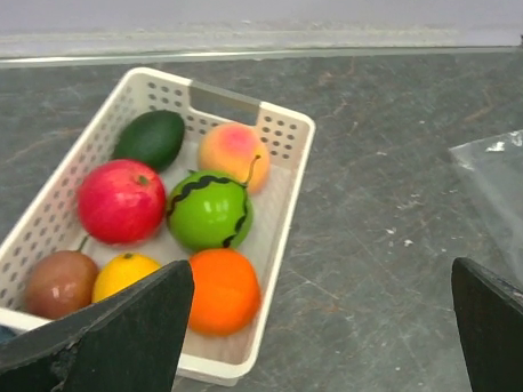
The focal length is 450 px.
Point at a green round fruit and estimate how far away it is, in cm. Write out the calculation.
Location: (209, 205)
Opposite edges: (167, 214), (251, 206)
Apparent size = √((251 − 167)² + (214 − 206)²) = 84 px
True size ≈ 7.7 cm
Distance from the camera = focal length × true size / apparent size = 450 × 7.7 / 84 = 41.2 cm
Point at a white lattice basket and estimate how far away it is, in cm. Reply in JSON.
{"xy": [49, 228], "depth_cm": 38.6}
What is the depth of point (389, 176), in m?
0.593
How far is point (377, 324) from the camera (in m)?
0.464
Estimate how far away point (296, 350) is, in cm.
42.8
